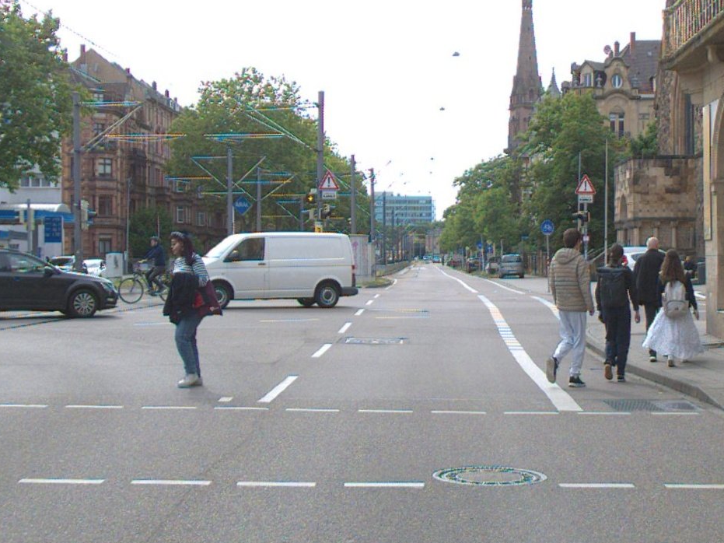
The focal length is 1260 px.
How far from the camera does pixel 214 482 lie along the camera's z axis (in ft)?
26.9

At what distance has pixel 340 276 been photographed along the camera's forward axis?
112 feet

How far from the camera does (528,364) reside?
1827cm

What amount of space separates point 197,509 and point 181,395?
6.11 meters

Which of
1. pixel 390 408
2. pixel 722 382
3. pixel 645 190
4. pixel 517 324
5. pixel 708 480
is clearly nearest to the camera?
pixel 708 480

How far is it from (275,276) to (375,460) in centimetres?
2454

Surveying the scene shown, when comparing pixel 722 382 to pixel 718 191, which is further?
pixel 718 191

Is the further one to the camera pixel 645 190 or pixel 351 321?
pixel 645 190

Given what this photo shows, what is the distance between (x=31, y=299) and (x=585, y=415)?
18485 millimetres

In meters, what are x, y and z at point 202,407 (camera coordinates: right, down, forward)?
(-1.53, 1.24, 12.26)

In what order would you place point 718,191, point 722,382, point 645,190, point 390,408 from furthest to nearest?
point 645,190 > point 718,191 > point 722,382 > point 390,408

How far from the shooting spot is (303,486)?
8240mm

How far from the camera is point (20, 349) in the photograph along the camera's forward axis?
19.6 m

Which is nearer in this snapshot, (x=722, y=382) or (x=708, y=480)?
(x=708, y=480)

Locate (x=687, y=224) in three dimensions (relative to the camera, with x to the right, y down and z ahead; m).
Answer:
(18.78, -2.59, 71.34)

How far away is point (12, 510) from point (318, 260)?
1050 inches

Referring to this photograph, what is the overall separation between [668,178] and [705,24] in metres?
52.9

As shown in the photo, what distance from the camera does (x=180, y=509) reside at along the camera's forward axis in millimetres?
7410

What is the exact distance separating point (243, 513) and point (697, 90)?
16593 mm

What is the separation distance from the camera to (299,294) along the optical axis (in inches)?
1331

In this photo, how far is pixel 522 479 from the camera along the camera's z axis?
833 centimetres

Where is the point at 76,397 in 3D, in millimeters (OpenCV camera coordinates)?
(-2896, 1227, 13081)

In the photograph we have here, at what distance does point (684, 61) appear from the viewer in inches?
843
